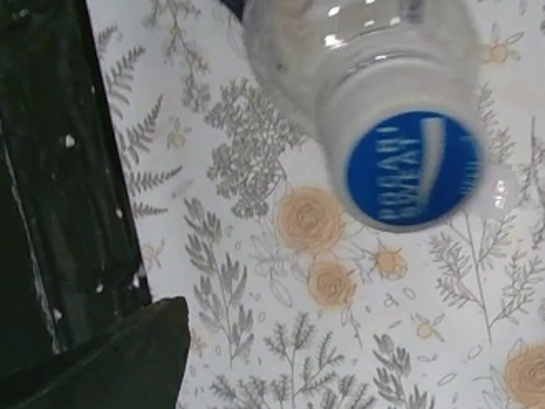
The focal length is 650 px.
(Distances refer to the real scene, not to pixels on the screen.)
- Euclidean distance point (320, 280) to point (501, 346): 4.6 inches.
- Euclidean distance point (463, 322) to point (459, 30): 10.6 inches.
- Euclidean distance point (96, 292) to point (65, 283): 0.8 inches.
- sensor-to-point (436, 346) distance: 15.3 inches.
